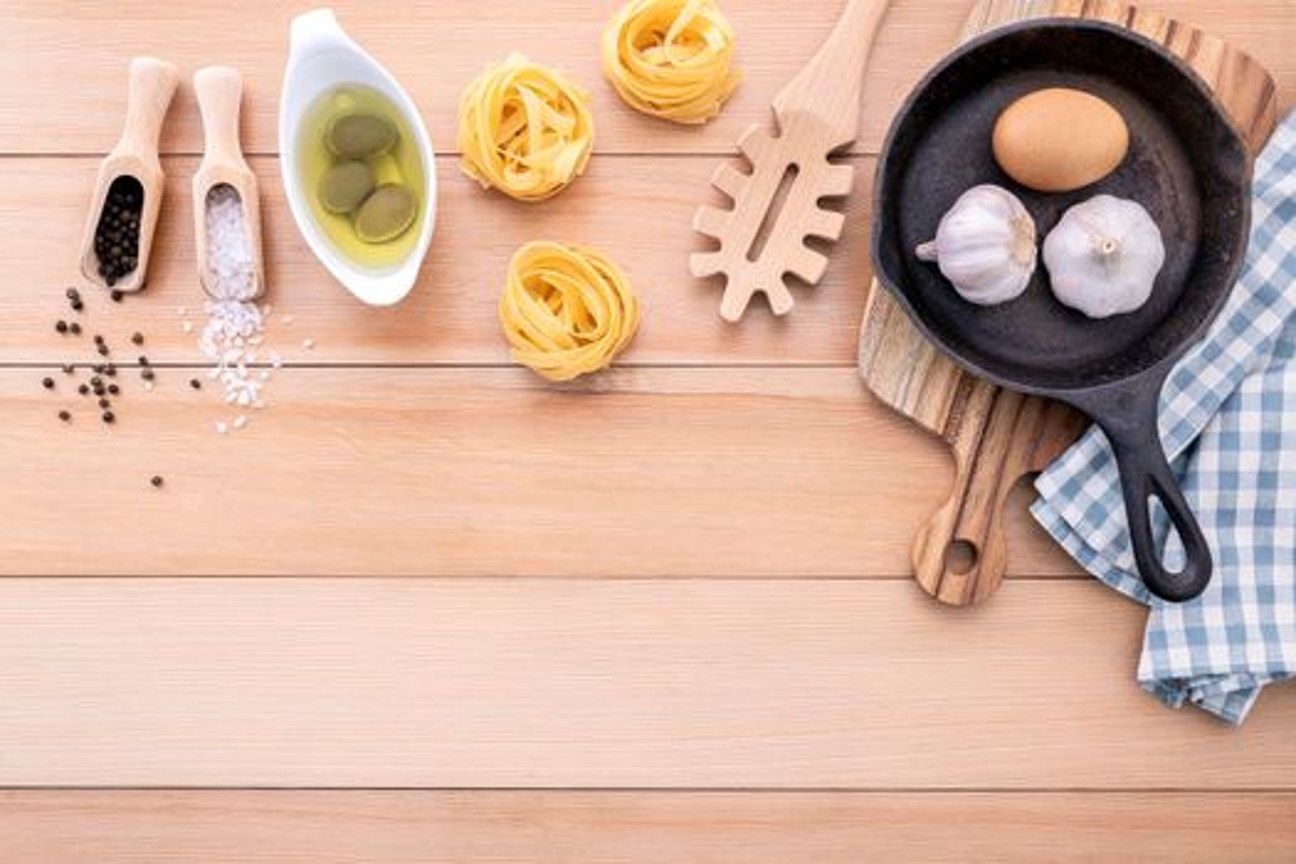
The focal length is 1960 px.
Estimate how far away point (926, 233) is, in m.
0.848
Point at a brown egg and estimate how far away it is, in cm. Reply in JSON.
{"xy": [1060, 139], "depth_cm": 80.5}
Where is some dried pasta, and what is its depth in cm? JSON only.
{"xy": [524, 129], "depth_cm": 85.6}
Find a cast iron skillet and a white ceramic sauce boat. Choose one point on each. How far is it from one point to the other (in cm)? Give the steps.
Cast iron skillet: at (1035, 322), depth ≈ 84.9 cm
White ceramic sauce boat: at (294, 102), depth ≈ 82.2 cm
Difference in the image plane ≈ 32.9 cm
Depth difference = 84.9 - 82.2 = 2.7 cm
Distance = √(difference in the image plane² + depth difference²) = √(32.9² + 2.7²) = 33.0 cm
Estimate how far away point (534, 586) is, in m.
0.876
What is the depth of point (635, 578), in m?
0.876
